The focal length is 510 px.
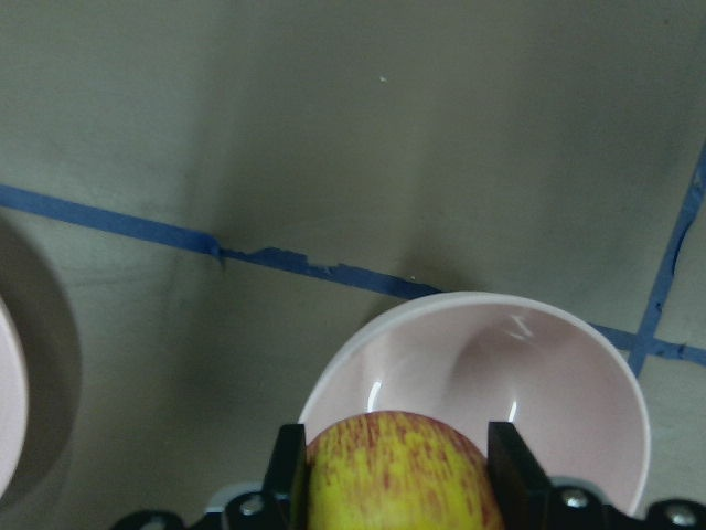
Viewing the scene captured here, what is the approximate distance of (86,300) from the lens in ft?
0.812

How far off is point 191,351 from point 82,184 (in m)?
0.095

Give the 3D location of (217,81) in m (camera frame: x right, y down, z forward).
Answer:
(-0.064, -0.084, 0.235)

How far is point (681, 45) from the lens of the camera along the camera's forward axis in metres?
0.250

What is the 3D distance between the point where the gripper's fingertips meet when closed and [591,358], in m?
0.109

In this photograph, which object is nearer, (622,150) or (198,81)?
(198,81)

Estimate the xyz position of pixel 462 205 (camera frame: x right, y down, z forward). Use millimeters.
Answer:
(53, -29, 256)

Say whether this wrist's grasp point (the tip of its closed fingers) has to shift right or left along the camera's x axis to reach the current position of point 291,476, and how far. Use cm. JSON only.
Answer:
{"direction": "left", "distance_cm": 2.8}

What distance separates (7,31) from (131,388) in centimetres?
17.4

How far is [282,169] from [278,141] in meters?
0.013

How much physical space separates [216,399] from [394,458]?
154 mm

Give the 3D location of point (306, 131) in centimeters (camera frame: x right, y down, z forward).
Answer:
(-2.5, -6.3, 24.2)

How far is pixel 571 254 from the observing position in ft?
0.873

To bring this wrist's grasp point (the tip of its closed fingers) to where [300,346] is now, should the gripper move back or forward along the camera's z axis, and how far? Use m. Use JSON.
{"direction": "forward", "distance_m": 0.101}

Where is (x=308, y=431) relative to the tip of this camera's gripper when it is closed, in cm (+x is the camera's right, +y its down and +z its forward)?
(-3.1, 0.7, 4.0)

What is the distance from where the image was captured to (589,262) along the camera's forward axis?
0.268m

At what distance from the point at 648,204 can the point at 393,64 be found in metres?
0.150

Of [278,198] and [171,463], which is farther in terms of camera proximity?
[171,463]

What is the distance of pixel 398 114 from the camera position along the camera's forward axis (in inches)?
9.63

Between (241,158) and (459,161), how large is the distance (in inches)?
4.17

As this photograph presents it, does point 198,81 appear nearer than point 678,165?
Yes

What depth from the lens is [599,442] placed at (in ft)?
0.775

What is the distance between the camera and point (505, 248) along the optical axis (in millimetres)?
262

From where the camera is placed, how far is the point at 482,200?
256 mm

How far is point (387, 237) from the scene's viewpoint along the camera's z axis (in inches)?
10.05
